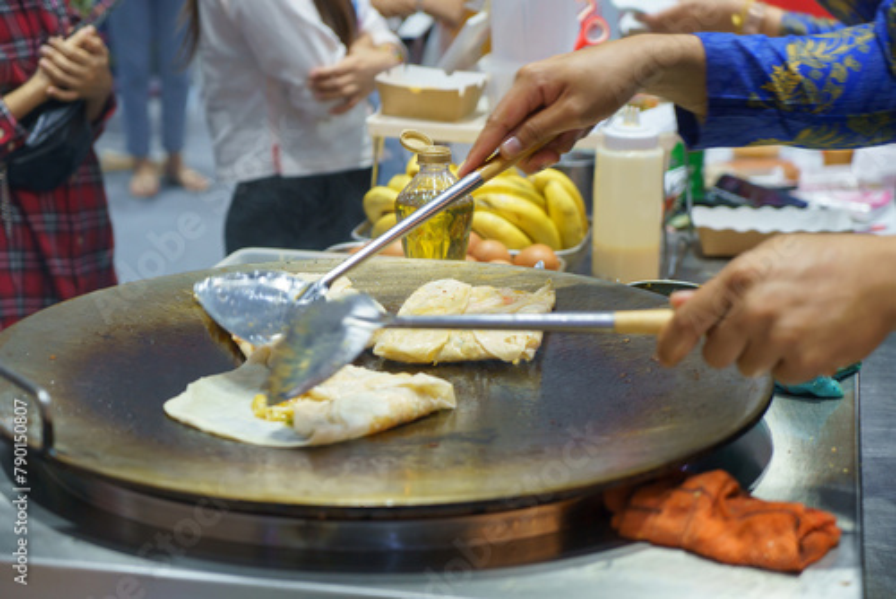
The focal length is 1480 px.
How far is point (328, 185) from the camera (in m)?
2.162
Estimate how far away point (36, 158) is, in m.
1.836
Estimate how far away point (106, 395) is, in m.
1.104
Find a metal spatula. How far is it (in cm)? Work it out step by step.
Position in the image: (362, 316)
Opposite edges: (273, 352), (667, 309)
Span in the image = √((667 − 273)² + (352 − 309)²) = 396 px
Physical span ≈ 27.9 cm
Distance from the camera = focal length × physical span ÷ span in the image = 1480 × 27.9 ÷ 396 = 104.3 cm
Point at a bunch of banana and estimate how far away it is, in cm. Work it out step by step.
Position in the image: (504, 208)
Opposite edges: (364, 199), (585, 214)
Span in the image = √((585 − 364)² + (214 − 199)²) = 222 px
Physical span ≈ 24.0 cm
Distance from the camera = focal length × physical span ÷ span in the image = 1480 × 24.0 ÷ 222 = 160.0 cm
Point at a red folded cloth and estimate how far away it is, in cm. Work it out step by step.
Position in the image: (723, 522)
Opposite edges: (604, 501), (837, 542)
Span in the image = √((837 − 604)² + (542 − 501)²) = 237 px
Physical span ≈ 15.8 cm
Distance from the camera = focal length × physical span ÷ span in the image = 1480 × 15.8 ÷ 237 = 98.7 cm
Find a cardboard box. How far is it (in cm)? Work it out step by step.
Position in the image: (760, 226)
Opposite edges: (697, 232), (850, 219)
Span in the image = √((850 − 697)² + (232 − 219)²) = 154 px
Physical span ≈ 17.9 cm
Distance from the camera = focal length × physical span ÷ span in the image = 1480 × 17.9 ÷ 154 = 172.0 cm
